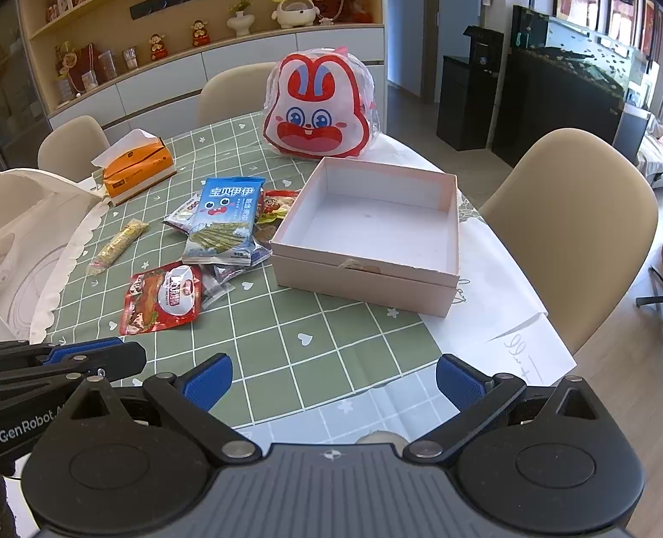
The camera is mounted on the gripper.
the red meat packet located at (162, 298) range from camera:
352 mm.
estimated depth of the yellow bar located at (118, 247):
434 mm.
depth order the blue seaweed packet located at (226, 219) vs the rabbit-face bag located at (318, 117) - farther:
The rabbit-face bag.
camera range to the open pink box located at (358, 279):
328 mm.
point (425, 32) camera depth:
2374 mm.
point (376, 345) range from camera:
316 mm.
